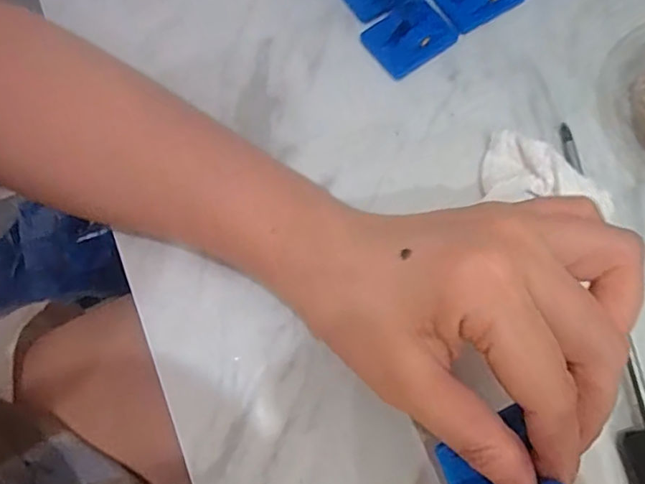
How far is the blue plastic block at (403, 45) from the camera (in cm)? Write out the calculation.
Endpoints: (375, 60), (441, 15)
True span ~ 4.3 cm
Span in the image = sqrt((441 - 375)**2 + (60 - 15)**2) = 80 px
Focal length ~ 560 px
Depth = focal length * true span / span in the image = 560 * 4.3 / 80 = 30.1 cm
